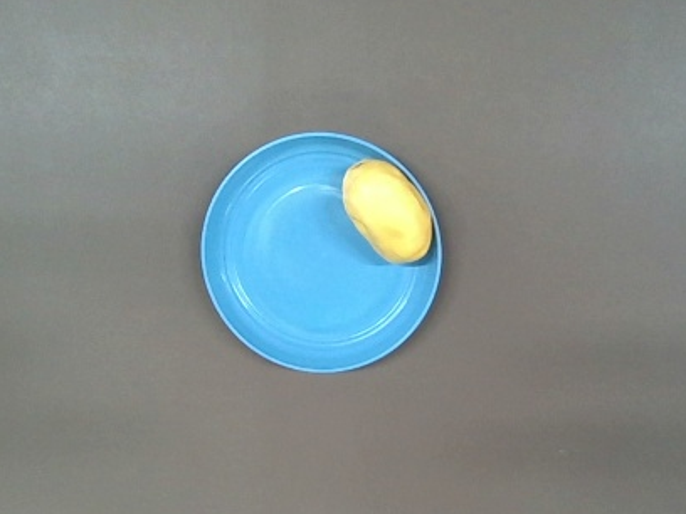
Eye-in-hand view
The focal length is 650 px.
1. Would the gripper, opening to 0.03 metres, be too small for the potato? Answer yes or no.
Yes
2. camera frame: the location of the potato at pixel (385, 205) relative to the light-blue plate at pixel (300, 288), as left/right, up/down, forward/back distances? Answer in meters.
Right 0.073 metres, up 0.058 metres and back 0.068 metres
